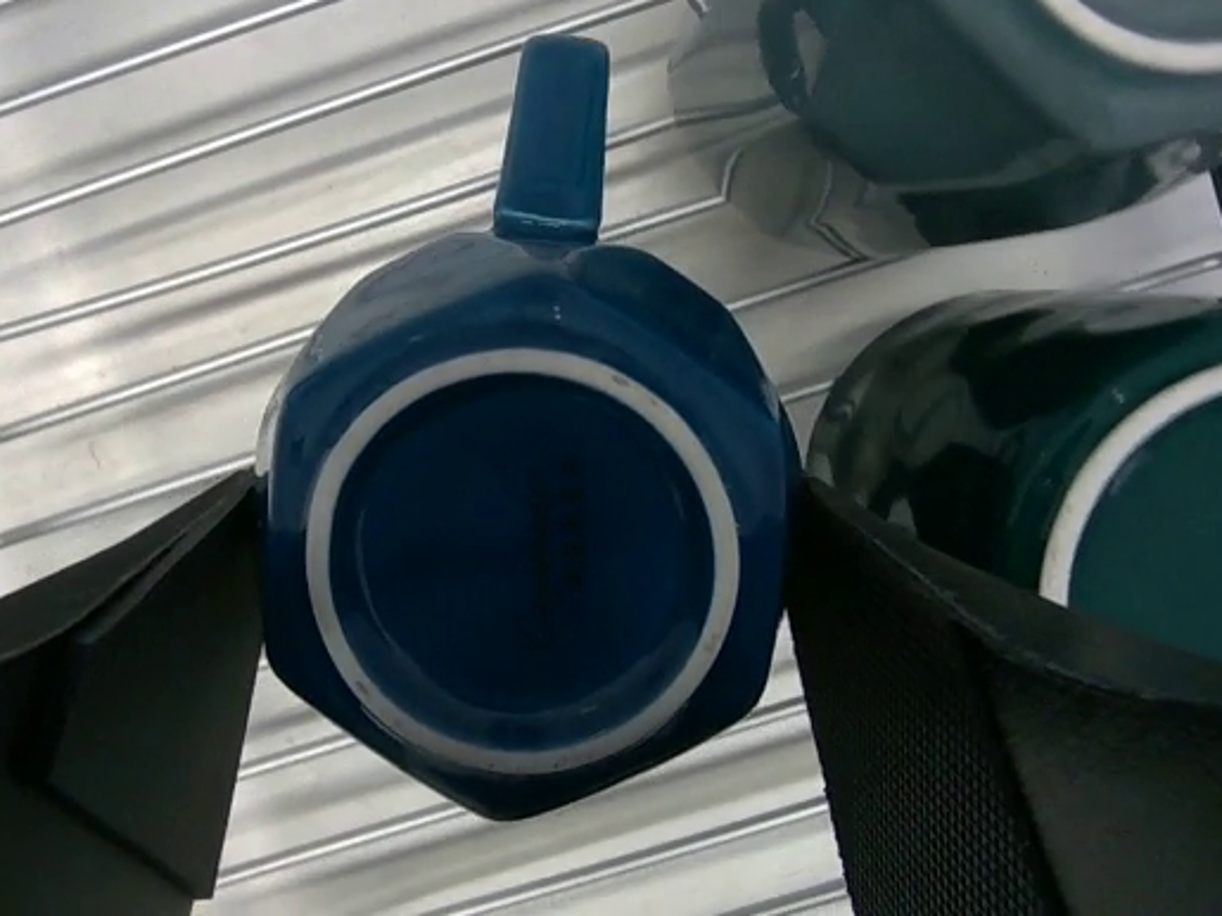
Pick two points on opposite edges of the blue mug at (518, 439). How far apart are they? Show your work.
Actual size ~ 6.3 cm
Endpoints: (266, 565), (738, 331)
Size in pixels = sqrt((738 - 266)**2 + (565 - 331)**2) = 527 px
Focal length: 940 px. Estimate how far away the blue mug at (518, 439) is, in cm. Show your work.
Distance from the camera = focal length * actual size / size in pixels = 940 * 6.3 / 527 = 11.2 cm
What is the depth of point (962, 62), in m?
0.106
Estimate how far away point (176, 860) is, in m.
0.105
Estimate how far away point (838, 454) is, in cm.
19.9
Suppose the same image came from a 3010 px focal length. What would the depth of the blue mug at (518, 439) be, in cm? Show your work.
Distance from the camera = focal length * actual size / size in pixels = 3010 * 6.3 / 527 = 36.0 cm
